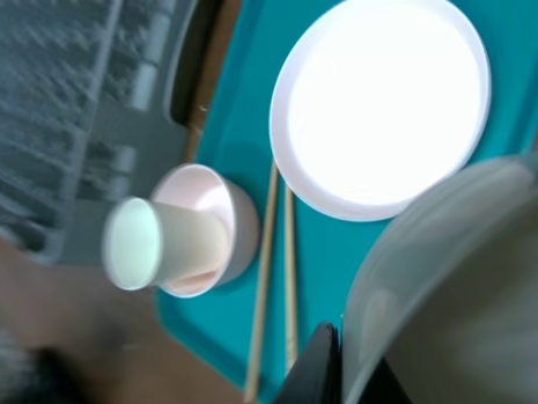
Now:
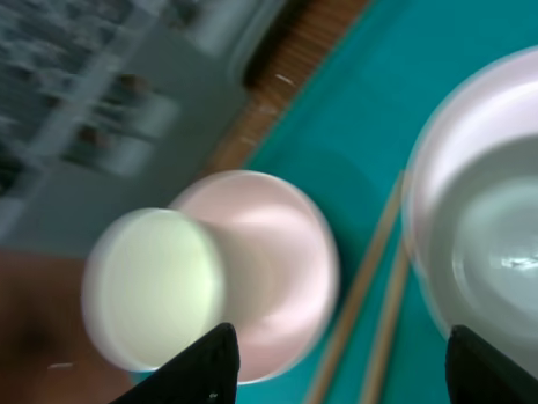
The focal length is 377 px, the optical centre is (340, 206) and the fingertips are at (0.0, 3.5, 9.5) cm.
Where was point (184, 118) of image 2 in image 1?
[145, 155]
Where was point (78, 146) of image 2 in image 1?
[84, 190]
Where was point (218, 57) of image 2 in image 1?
[148, 110]
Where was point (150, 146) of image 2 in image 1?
[127, 179]
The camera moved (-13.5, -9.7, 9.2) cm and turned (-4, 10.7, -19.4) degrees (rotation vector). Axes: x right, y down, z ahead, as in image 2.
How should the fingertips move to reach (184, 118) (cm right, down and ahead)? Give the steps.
In image 1: (145, 155)
Lens distortion: small
Corrected for the turn = (145, 155) rotated by (4, -10.7, 19.4) degrees = (80, 36)
Disparity in x = 80 - 184 = -104 px
Pixels from centre = 80 - 340 = -260 px
Depth = (focal length × move right - pixels from centre × move ahead) / disparity = (377 × (-13.5) - (-260) × 9.2) / (-104) = (-5089.5 - (-2392)) / (-104) = -2697.5 / (-104) = 25.9 cm
Right of the camera = (x - centre x) × depth / focal length = (184 - 340) × 25.9 / 377 = -10.7 cm
Down from the camera = (y - centre y) × depth / focal length = (118 - 206) × 25.9 / 377 = -6.0 cm
From the fingertips = (right, down, depth) - fingertips = (-10.7, -6.0, 25.9) - (0.0, 3.5, 9.5) = (-10.7, -9.5, 16.4) cm
Between the fingers? no
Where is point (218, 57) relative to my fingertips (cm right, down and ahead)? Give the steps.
In image 1: (148, 110)
Lens distortion: small
Corrected for the turn = (148, 110) rotated by (4, -10.7, 19.4) degrees = (100, -12)
Disparity in x = 100 - 218 = -118 px
Pixels from centre = 100 - 340 = -240 px
Depth = (focal length × move right - pixels from centre × move ahead) / disparity = (377 × (-13.5) - (-240) × 9.2) / (-118) = (-5089.5 - (-2208)) / (-118) = -2881.5 / (-118) = 24.4 cm
Right of the camera ≈ -8.0 cm
Down from the camera ≈ -9.8 cm
From the fingertips = (right, down, depth) - fingertips = (-8.0, -9.8, 24.4) - (0.0, 3.5, 9.5) = (-8.0, -13.3, 14.9) cm
Between the fingers? no
